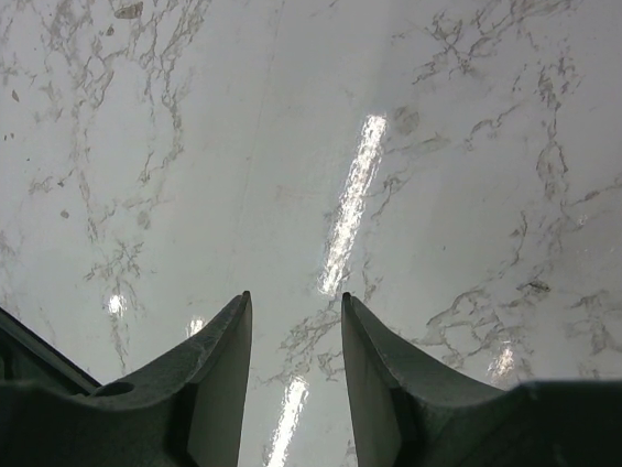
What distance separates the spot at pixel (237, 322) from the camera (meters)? About 0.12 meters
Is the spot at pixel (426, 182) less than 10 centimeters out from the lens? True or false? False
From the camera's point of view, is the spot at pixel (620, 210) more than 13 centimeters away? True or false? True
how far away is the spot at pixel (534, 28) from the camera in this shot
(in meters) About 0.18 meters
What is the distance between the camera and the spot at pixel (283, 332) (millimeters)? About 263 millimeters
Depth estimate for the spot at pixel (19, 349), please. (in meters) About 0.42 meters
